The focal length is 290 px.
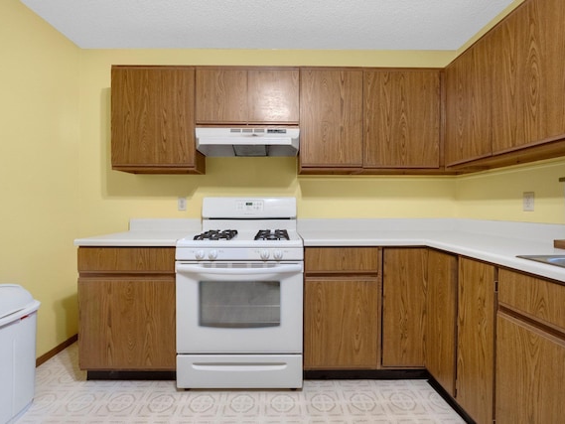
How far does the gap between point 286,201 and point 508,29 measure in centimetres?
162

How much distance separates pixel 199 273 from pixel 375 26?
209 centimetres

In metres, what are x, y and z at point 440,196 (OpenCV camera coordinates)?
(1.32, -0.13, 2.44)

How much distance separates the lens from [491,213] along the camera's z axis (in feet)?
6.81

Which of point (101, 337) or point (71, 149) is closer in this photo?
point (101, 337)

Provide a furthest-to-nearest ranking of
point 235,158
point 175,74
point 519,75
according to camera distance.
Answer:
point 235,158, point 175,74, point 519,75

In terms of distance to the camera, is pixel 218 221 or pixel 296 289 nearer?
pixel 296 289

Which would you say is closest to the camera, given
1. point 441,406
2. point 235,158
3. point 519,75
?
point 519,75

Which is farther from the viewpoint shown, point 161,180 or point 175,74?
point 161,180

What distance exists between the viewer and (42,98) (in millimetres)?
2033

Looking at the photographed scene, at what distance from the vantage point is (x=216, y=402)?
1679mm

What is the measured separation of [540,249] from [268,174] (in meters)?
1.76

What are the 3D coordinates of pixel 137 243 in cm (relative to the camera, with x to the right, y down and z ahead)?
(-88, 19, 176)

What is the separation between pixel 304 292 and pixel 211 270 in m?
0.58

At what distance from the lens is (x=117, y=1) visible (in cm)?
185

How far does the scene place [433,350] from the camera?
176cm

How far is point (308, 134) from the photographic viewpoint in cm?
207

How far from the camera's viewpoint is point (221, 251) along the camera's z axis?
1744 mm

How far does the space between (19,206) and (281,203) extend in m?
1.76

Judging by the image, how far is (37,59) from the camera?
1.99 m

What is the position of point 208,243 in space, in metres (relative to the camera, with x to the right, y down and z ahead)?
(-0.45, 0.19, 1.75)

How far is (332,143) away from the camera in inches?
81.9

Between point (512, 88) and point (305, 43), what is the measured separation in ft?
4.86
